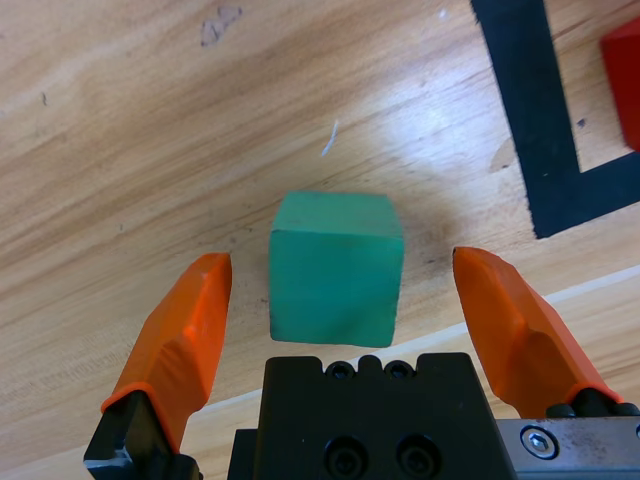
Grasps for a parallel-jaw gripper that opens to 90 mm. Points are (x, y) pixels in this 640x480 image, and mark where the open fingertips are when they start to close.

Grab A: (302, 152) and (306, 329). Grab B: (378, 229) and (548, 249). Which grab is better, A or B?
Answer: A

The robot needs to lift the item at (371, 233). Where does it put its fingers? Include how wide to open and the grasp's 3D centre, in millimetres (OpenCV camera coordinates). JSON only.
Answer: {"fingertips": [[251, 247], [418, 254]], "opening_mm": 64, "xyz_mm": [6, 3, 150]}

